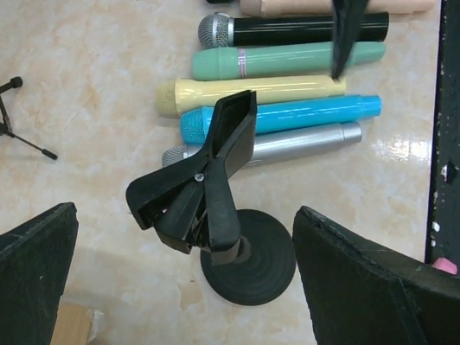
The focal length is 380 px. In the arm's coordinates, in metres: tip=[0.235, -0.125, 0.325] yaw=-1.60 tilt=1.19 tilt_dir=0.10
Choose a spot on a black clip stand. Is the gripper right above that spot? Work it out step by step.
Black clip stand: pixel (178, 197)
Going straight down, the gripper lands at: (181, 216)
Error right in the image ≈ -0.002 m
Error up in the image ≈ 0.008 m
Image right, in the arm's axes = (cos(yaw), sin(yaw)) = (cos(-1.60), sin(-1.60)) = (-0.029, -1.000)
Image up, in the arm's axes = (-sin(yaw), cos(yaw)) = (1.000, -0.029)
Move = error right · image right + error up · image up = -0.002 · (-0.029, -1.000) + 0.008 · (1.000, -0.029) = (0.008, 0.002) m
New position = tip + move = (0.235, -0.125) + (0.008, 0.002) = (0.243, -0.123) m
Distance to move = √(0.008² + 0.002²) = 0.008 m
Lined up (within 0.02 m)? 0.008 < 0.02, so yes
